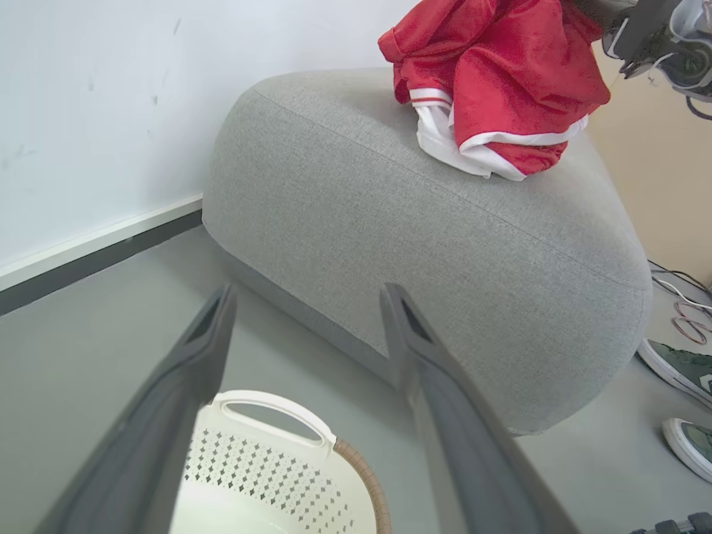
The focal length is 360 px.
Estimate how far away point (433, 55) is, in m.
0.38
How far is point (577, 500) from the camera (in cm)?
50.0
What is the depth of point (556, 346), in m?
0.36
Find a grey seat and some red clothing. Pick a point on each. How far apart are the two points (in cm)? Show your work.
Grey seat: at (423, 222), depth ≈ 38.4 cm
Red clothing: at (498, 75), depth ≈ 37.1 cm
Offset across the image ≈ 17.3 cm
Depth offset = 38.4 − 37.1 = 1.3 cm
Distance = √(offset across the image² + depth offset²) = √(17.3² + 1.3²) = 17.3 cm
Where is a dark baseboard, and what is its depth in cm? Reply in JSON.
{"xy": [18, 294], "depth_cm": 44.7}
